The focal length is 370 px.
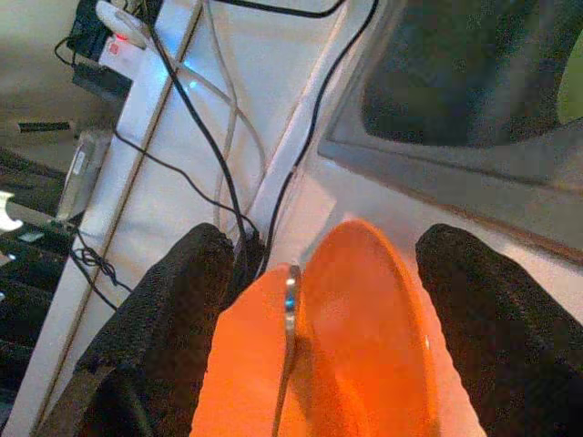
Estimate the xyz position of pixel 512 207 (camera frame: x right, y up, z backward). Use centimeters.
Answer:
(9.1, 0.5, -15.2)

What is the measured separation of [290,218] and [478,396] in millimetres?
395

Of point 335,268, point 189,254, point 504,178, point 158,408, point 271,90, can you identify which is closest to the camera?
point 158,408

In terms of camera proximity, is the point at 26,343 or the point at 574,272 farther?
the point at 26,343

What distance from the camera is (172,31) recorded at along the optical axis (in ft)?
1.426

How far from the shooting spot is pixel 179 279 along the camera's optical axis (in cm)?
7.6

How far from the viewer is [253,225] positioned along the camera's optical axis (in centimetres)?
50.9

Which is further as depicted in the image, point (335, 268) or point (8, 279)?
point (8, 279)

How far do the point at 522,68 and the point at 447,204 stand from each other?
0.339m

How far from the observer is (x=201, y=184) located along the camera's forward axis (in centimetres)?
51.0

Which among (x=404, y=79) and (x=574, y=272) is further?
(x=404, y=79)

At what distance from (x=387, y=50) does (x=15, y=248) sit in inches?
23.15

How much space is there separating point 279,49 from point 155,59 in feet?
0.520

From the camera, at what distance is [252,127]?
50.4cm

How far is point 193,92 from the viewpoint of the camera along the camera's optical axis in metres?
0.473

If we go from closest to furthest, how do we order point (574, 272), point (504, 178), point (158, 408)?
point (158, 408)
point (574, 272)
point (504, 178)

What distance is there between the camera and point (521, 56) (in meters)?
0.424

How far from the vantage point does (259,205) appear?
1.742ft

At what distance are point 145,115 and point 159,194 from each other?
0.108 m

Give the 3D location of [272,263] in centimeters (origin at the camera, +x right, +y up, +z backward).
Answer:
(-2.6, -5.5, -45.8)

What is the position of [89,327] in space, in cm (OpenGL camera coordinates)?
(-30.9, -16.2, -55.0)

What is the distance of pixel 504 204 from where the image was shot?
15.6 cm

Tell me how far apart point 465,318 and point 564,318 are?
0.066 feet
